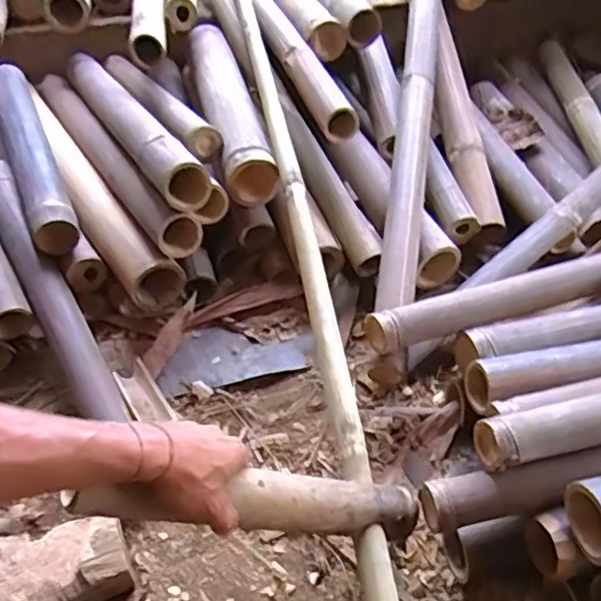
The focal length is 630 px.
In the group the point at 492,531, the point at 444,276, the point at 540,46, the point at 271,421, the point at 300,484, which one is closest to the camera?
the point at 300,484

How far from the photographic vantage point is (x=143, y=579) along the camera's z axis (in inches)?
26.70

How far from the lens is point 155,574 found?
684 mm

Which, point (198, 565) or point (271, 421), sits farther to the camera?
point (271, 421)

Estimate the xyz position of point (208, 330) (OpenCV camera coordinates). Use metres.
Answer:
(-0.138, 0.047, 0.944)

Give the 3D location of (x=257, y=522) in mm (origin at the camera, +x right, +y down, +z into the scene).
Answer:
(-39, 203, 559)

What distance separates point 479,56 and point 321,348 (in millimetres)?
991

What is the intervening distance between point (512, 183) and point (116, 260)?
2.159 feet

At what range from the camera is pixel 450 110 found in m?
1.121

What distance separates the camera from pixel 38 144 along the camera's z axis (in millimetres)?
985

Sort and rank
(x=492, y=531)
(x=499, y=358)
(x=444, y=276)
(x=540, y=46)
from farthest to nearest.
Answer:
(x=540, y=46) > (x=444, y=276) > (x=499, y=358) > (x=492, y=531)

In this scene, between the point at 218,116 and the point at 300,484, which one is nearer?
the point at 300,484

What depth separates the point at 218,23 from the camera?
50.64 inches

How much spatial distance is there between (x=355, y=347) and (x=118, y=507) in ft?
1.650

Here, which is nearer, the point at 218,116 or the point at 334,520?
the point at 334,520

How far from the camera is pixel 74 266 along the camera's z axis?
89.5cm

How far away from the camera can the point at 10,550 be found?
0.671 meters

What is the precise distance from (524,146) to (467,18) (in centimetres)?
36.4

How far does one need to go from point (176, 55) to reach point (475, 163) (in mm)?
589

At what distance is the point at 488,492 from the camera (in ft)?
1.987

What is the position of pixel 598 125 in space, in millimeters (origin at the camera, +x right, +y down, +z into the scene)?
(532, -308, 1154)

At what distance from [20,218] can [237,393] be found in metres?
0.407

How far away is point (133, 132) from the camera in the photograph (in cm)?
90.0
